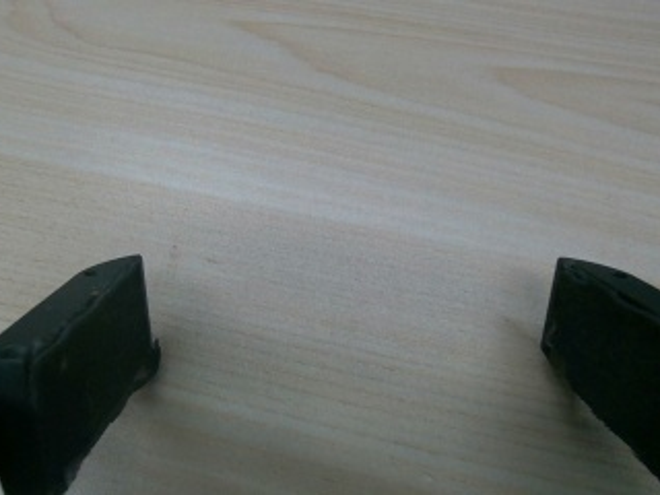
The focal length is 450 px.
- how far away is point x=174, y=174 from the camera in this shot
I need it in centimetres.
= 12.3
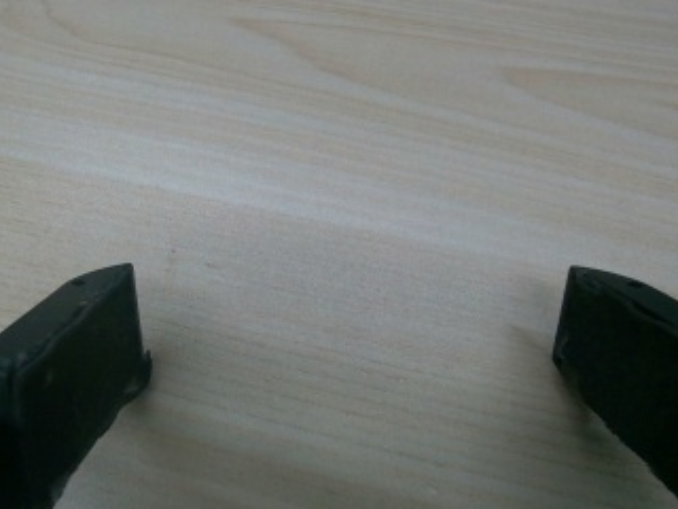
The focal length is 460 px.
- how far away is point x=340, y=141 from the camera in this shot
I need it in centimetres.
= 13.0
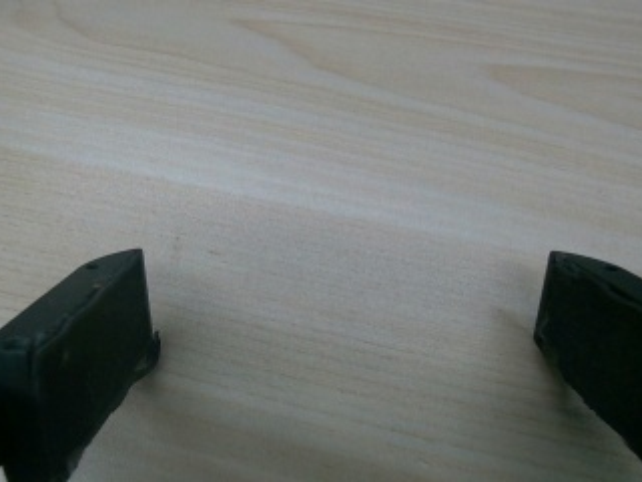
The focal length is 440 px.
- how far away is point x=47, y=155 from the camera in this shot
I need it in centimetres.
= 12.4
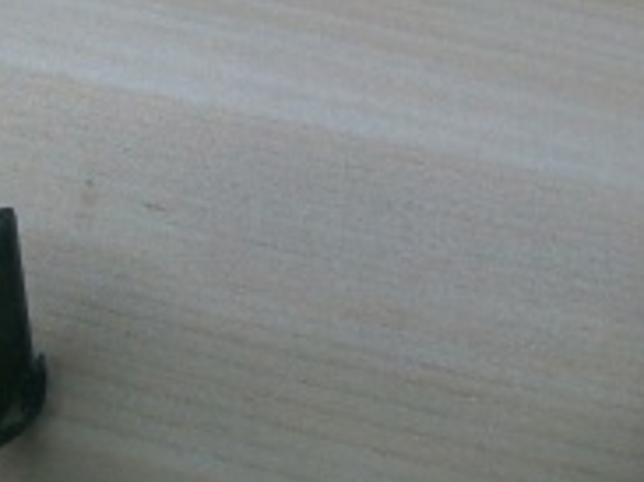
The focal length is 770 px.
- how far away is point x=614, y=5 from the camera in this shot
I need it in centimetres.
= 12.5
